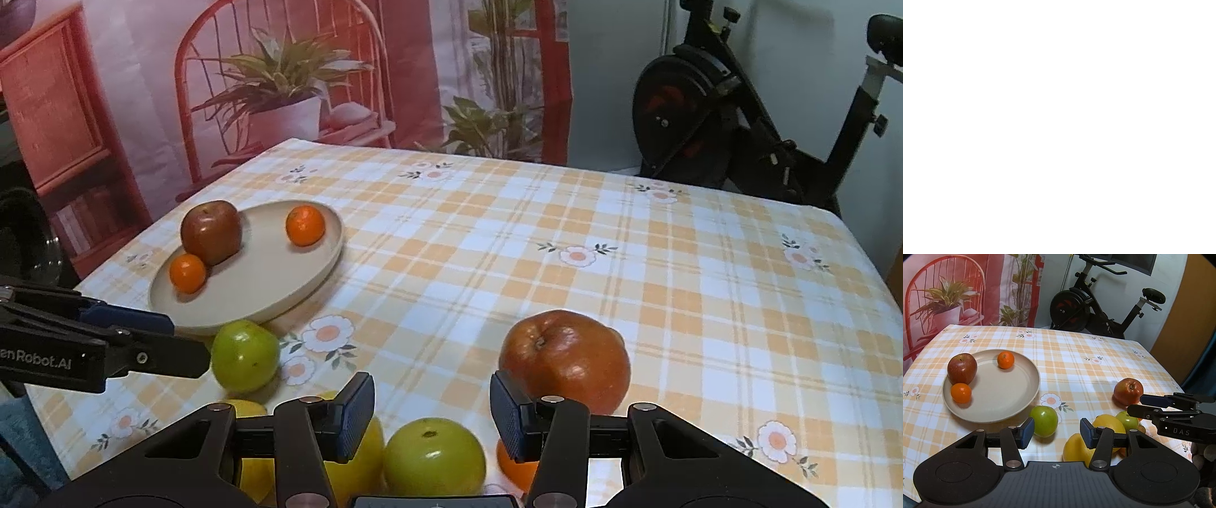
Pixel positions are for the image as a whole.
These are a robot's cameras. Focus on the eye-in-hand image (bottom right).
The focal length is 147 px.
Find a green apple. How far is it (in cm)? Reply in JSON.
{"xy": [1044, 420], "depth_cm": 20.1}
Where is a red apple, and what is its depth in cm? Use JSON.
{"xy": [962, 368], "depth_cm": 22.4}
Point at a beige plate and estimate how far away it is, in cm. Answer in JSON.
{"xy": [1005, 398], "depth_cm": 25.9}
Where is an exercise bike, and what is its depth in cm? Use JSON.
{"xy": [1095, 306], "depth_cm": 116.1}
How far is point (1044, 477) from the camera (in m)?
0.052
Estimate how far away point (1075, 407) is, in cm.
28.0
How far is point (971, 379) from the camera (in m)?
0.246
